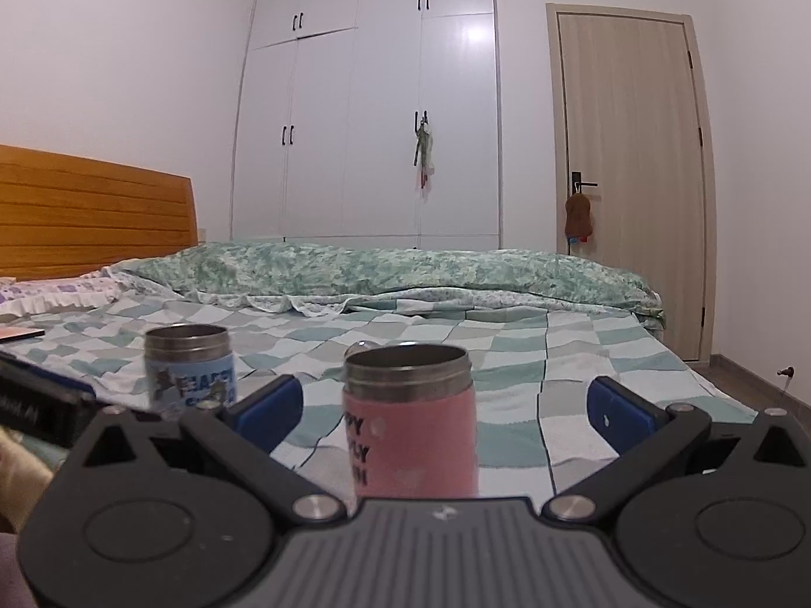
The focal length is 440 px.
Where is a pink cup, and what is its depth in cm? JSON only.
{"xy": [410, 421], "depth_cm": 22.6}
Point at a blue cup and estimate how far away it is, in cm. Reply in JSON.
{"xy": [190, 369], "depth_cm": 28.7}
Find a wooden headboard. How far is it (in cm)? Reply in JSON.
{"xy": [81, 210], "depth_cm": 136.5}
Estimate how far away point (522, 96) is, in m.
2.26
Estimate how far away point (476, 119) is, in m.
2.31
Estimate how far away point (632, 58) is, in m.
2.13
